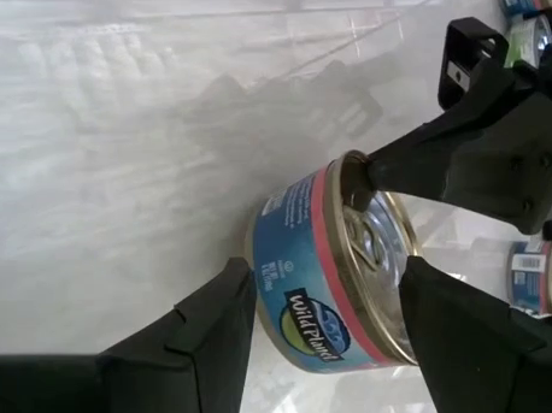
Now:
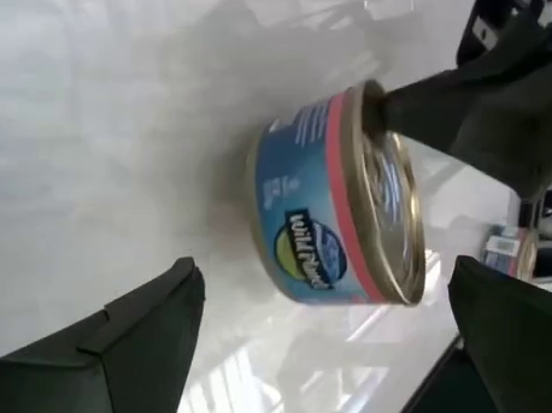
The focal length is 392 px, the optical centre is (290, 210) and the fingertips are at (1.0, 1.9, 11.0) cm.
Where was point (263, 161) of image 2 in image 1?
[258, 247]
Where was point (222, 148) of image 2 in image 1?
[223, 233]
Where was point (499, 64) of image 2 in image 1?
[474, 110]
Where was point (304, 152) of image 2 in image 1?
[294, 233]
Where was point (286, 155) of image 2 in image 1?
[278, 239]
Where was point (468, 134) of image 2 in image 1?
[455, 181]
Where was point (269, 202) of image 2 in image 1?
[269, 285]
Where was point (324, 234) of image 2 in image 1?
[323, 311]
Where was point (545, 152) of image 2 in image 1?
[532, 188]
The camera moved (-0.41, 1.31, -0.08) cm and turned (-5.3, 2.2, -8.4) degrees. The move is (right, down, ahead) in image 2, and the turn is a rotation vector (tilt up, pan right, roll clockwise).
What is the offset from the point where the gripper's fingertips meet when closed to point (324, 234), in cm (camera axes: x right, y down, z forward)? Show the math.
In image 1: (323, 311)
Lens distortion: small
Corrected for the turn = (323, 311) rotated by (5.3, -2.2, 8.4) degrees = (295, 276)
Disparity in y = 276 − 234 = 42 px
Pixels from centre = 276 − 210 = 66 px
Depth = (focal length × move down − pixels from centre × move ahead) / disparity = (392 × 1.31 − 66 × (-0.08)) / 42 = (513.52 − (-5.28)) / 42 = 518.8 / 42 = 12.4 cm
Right of the camera = (x − centre x) × depth / focal length = (324 − 290) × 12.4 / 392 = 1.1 cm
Down from the camera = (y − centre y) × depth / focal length = (234 − 210) × 12.4 / 392 = 0.8 cm
From the fingertips = (right, down, depth) − fingertips = (1.1, 0.8, 12.4) − (1.0, 1.9, 11.0) = (0.1, -1.1, 1.4) cm
Would closing now pinch that exact spot? no
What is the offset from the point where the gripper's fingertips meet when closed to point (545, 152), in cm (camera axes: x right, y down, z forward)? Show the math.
In image 1: (532, 188)
Lens distortion: small
Corrected for the turn = (532, 188) rotated by (5.3, -2.2, 8.4) degrees = (516, 186)
Disparity in y = 186 − 152 = 34 px
Pixels from centre = 186 − 210 = -24 px
Depth = (focal length × move down − pixels from centre × move ahead) / disparity = (392 × 1.31 − (-24) × (-0.08)) / 34 = (513.52 − 1.92) / 34 = 511.6 / 34 = 15.0 cm
Right of the camera ≈ 9.9 cm
Down from the camera ≈ -2.3 cm
From the fingertips = (right, down, depth) − fingertips = (9.9, -2.3, 15.0) − (1.0, 1.9, 11.0) = (8.9, -4.2, 4.0) cm
Would closing now pinch that exact spot? no
